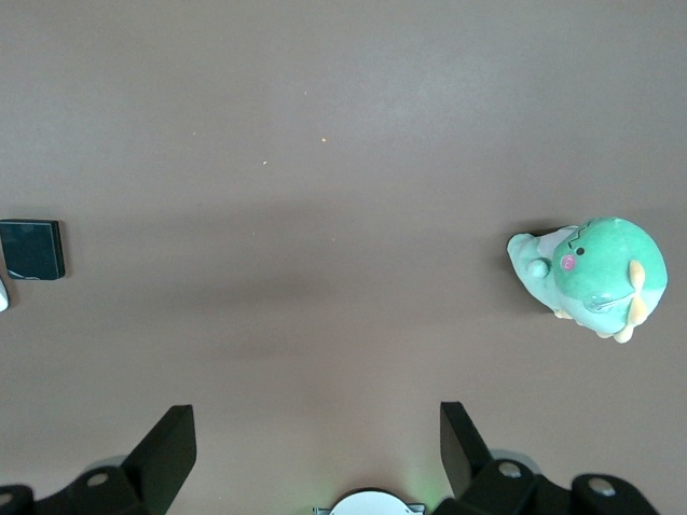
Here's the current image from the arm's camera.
From the lens, the phone at pixel (31,248) is about 56.7 centimetres away.
The extra depth of the surface at (286,481) over the surface at (137,266) is 9.3 centimetres.
Measured from the camera, the surface at (90,256) is 59.1 centimetres away.
The surface at (211,228) sits 57.6 centimetres from the camera.
The camera depth at the surface at (78,309) is 61.2 centimetres.
The estimated depth of the surface at (183,375) from the camera is 63.8 centimetres.
From the surface at (183,375) to the phone at pixel (31,248) it is 27.5 centimetres.
The segment joining the surface at (286,481) and the surface at (211,228) has a length of 43.3 centimetres.
